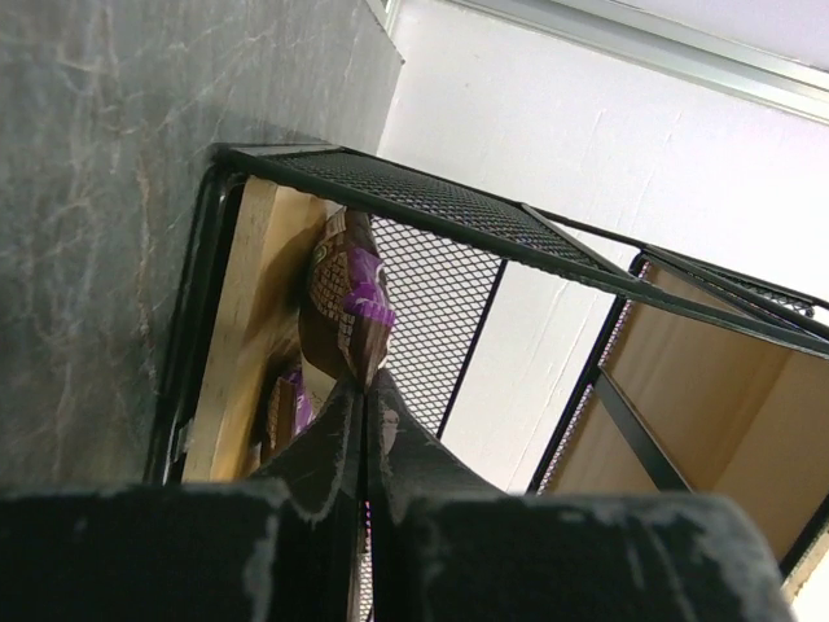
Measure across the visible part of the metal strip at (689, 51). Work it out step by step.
Real size: about 3.5 cm
Opposite edges: (681, 77), (696, 32)
Size in the image = sqrt((696 - 681)^2 + (77 - 32)^2) = 47 px
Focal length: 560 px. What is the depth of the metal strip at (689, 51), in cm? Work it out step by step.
Depth = focal length * real size / size in the image = 560 * 3.5 / 47 = 41.7 cm
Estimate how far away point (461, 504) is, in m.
0.03
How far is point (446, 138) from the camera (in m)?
0.50
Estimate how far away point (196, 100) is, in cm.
10.4
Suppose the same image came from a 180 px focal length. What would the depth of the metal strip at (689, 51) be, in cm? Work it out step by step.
Depth = focal length * real size / size in the image = 180 * 3.5 / 47 = 13.4 cm
